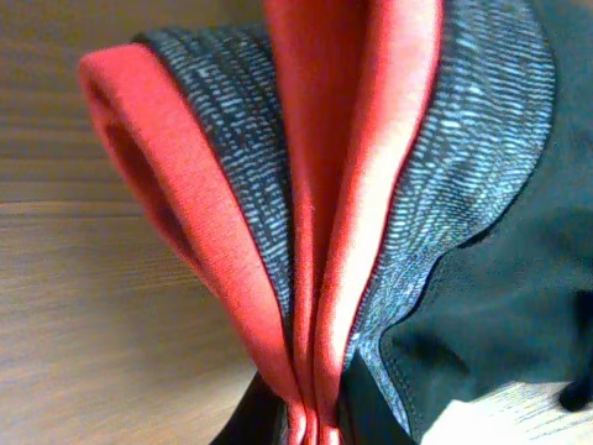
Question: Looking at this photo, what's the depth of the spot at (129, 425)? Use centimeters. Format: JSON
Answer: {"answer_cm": 14.2}

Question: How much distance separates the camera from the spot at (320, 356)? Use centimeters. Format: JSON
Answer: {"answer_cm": 7.5}

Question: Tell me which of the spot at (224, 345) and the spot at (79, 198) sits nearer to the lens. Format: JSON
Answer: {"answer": "spot at (79, 198)"}

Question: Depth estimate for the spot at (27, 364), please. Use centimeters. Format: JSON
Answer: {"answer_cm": 12.6}

